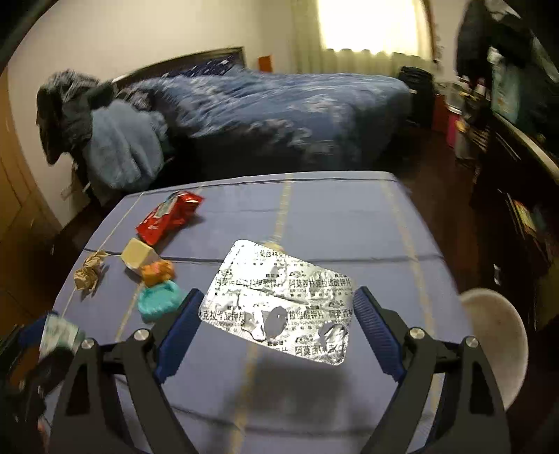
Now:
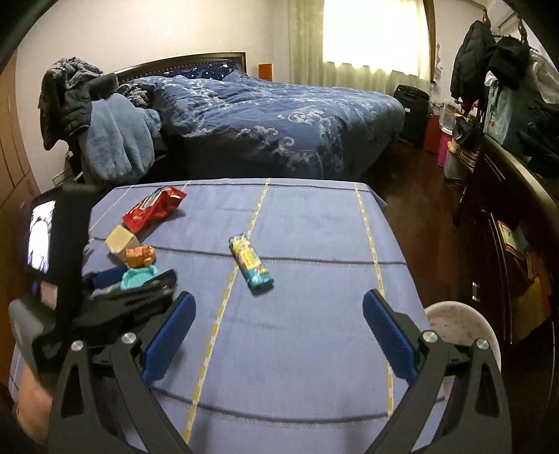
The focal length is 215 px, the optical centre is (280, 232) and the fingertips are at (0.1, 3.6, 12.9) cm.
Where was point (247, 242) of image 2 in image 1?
[276, 245]
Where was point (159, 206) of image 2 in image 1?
[176, 213]
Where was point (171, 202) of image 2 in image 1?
[188, 207]
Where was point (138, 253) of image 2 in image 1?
[155, 270]
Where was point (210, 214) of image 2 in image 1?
[232, 217]
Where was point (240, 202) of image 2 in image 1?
[262, 201]
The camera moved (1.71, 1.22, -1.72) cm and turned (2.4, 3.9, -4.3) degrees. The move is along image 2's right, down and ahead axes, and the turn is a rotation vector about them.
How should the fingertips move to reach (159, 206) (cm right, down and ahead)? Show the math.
Same point in image 1: (176, 213)
Lens distortion: too large to triangulate
Depth ≈ 28.5 cm
Right of the camera ≈ -18.1 cm
Down from the camera ≈ -3.8 cm
Offset = (right, down, depth) − fingertips = (-18.1, -3.8, 28.5) − (0.1, 3.6, 12.9) = (-18.2, -7.4, 15.6) cm
Would the fingertips close on that exact spot? no
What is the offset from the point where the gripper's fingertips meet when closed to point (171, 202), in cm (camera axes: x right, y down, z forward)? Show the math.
Same point in image 1: (188, 207)
Lens distortion: too large to triangulate
Depth ≈ 29.5 cm
Right of the camera ≈ -16.5 cm
Down from the camera ≈ -4.6 cm
Offset = (right, down, depth) − fingertips = (-16.5, -4.6, 29.5) − (0.1, 3.6, 12.9) = (-16.6, -8.2, 16.6) cm
Would the fingertips close on that exact spot? no
